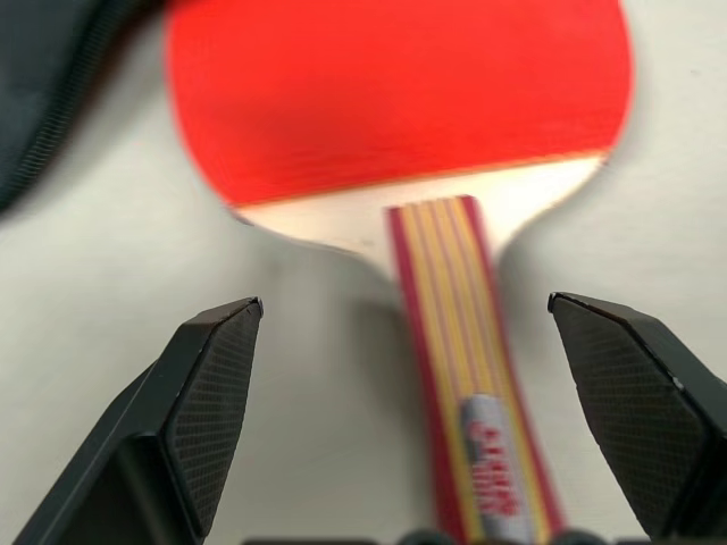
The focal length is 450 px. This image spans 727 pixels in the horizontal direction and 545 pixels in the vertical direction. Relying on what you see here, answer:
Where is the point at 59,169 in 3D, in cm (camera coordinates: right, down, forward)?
(-9.9, -3.4, 14.6)

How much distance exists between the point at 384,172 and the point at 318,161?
2.0 centimetres

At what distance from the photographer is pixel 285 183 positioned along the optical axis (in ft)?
0.424

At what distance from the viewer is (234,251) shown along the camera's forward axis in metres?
0.141

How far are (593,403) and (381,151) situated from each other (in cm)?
8.6

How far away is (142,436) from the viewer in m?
0.058

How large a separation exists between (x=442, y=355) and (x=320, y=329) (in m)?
0.040

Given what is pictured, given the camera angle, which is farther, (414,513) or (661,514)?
(414,513)

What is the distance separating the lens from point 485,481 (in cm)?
9.6

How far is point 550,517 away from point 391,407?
47 millimetres

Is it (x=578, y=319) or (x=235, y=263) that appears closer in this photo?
(x=578, y=319)

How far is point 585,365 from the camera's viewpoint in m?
0.091

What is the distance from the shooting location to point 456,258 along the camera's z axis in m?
0.119

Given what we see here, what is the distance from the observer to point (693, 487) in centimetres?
6.1

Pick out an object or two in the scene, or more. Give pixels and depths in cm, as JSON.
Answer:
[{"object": "table tennis paddle", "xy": [398, 126], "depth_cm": 13.4}]

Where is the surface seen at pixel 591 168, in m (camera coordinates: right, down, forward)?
(0.069, -0.030, 0.130)

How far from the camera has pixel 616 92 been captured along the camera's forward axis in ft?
0.443

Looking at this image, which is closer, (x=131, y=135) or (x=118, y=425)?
(x=118, y=425)
